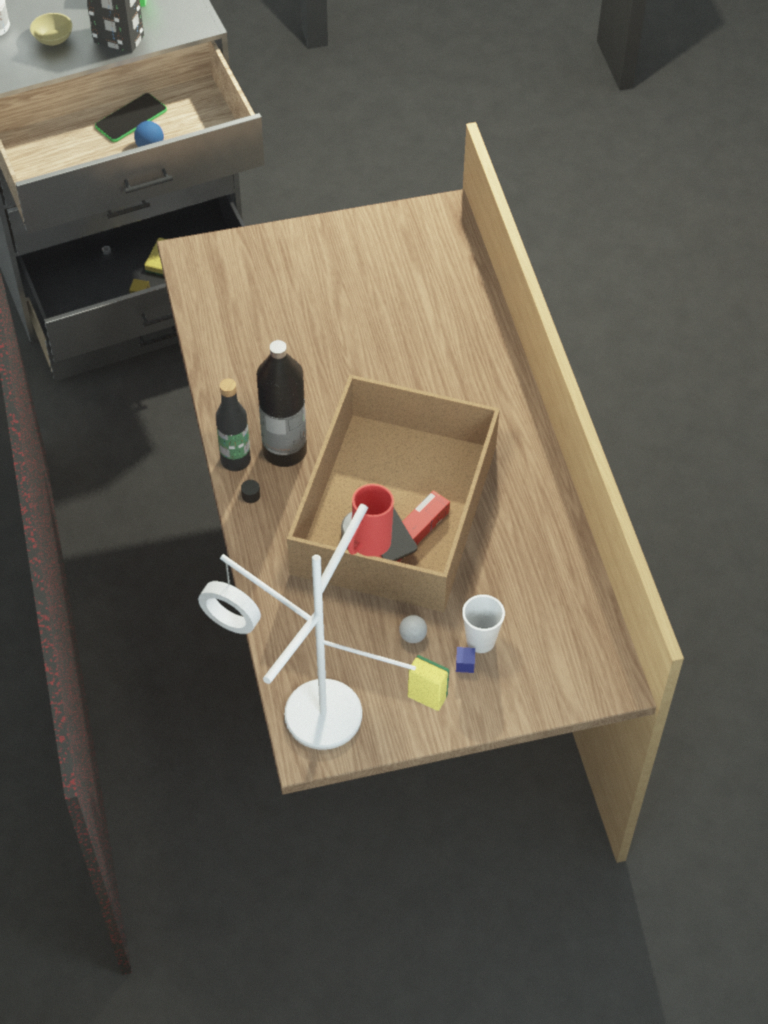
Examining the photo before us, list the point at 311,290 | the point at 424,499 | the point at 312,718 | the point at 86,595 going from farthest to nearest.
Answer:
the point at 86,595 > the point at 311,290 > the point at 424,499 > the point at 312,718

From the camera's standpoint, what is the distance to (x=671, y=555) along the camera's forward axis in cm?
415.3

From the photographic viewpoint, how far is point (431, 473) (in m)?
3.465

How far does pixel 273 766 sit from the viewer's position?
151.01 inches

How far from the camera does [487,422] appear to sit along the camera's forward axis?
3442mm

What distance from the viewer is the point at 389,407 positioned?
3491 millimetres

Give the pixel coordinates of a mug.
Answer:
(372,521)

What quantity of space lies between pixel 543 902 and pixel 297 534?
3.220 ft

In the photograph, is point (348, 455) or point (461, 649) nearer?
point (461, 649)

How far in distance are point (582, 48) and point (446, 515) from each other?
2.255 m

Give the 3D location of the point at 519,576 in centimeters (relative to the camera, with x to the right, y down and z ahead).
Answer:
(25.4, 12.1, 333.3)

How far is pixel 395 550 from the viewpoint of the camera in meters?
3.304

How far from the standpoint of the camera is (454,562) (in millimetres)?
3261

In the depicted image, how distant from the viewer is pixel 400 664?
287.3 cm

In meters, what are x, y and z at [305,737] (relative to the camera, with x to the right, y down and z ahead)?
(-0.138, 0.396, 3.123)

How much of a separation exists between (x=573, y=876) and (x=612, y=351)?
142.9 cm

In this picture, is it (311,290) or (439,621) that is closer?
(439,621)

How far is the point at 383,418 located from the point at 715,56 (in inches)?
86.28
